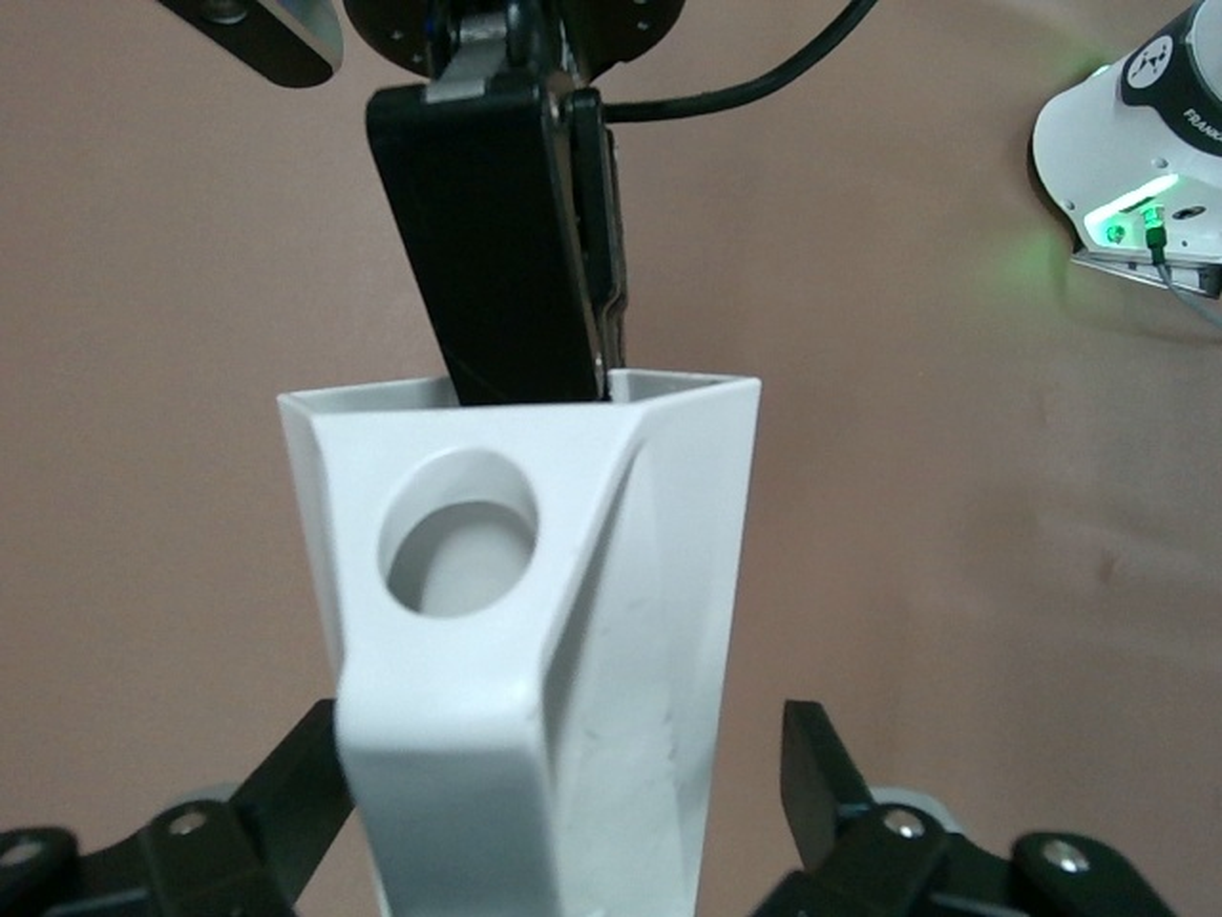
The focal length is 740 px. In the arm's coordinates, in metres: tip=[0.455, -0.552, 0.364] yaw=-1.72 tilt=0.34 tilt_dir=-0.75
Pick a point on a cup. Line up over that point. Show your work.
Cup: at (535, 652)
Where the gripper would land: (570, 746)
Gap right in the picture ≈ -0.014 m
Gap up in the picture ≈ 0.025 m
Picture right, in the arm's axes = (cos(yaw), sin(yaw)) = (cos(-1.72), sin(-1.72)) = (-0.149, -0.989)
Picture up, in the arm's axes = (-sin(yaw), cos(yaw)) = (0.989, -0.149)
Move = gap right * picture right + gap up * picture up = -0.014 * (-0.149, -0.989) + 0.025 * (0.989, -0.149) = (0.027, 0.010) m
Target = tip + move = (0.455, -0.552) + (0.027, 0.010) = (0.482, -0.542) m
Length of the move = sqrt(0.027^2 + 0.010^2) = 0.029 m
Lined up already (within 0.02 m)? 0.029 >= 0.02, so no
